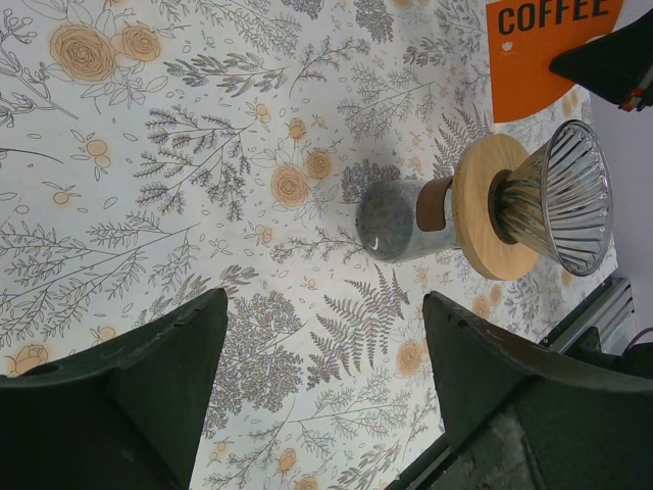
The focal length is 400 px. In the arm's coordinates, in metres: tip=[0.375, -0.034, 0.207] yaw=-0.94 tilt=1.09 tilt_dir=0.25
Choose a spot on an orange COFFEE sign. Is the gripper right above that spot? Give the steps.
Orange COFFEE sign: at (529, 31)
Going straight down, the gripper lands at: (179, 292)
Offset right in the image ≈ 0.292 m
Offset up in the image ≈ 0.264 m
Image right, in the arm's axes = (cos(yaw), sin(yaw)) = (cos(-0.94), sin(-0.94)) = (0.590, -0.808)
Image up, in the arm's axes = (-sin(yaw), cos(yaw)) = (0.808, 0.590)
Move = offset right × image right + offset up × image up = 0.292 × (0.590, -0.808) + 0.264 × (0.808, 0.590) = (0.386, -0.080) m
New position = tip + move = (0.375, -0.034) + (0.386, -0.080) = (0.761, -0.114) m
Distance to move = √(0.386² + (-0.080)²) = 0.394 m
Lined up (within 0.02 m)? 0.394 ≥ 0.02, so no
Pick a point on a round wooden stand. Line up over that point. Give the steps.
Round wooden stand: at (497, 259)
Going straight down, the gripper lands at: (179, 292)
Offset right in the image ≈ 0.200 m
Offset up in the image ≈ 0.028 m
Image right, in the arm's axes = (cos(yaw), sin(yaw)) = (cos(-0.94), sin(-0.94)) = (0.590, -0.808)
Image up, in the arm's axes = (-sin(yaw), cos(yaw)) = (0.808, 0.590)
Move = offset right × image right + offset up × image up = 0.200 × (0.590, -0.808) + 0.028 × (0.808, 0.590) = (0.141, -0.145) m
New position = tip + move = (0.375, -0.034) + (0.141, -0.145) = (0.516, -0.179) m
Distance to move = √(0.141² + (-0.145)²) = 0.202 m
Already lined up (within 0.02 m)? 0.202 ≥ 0.02, so no
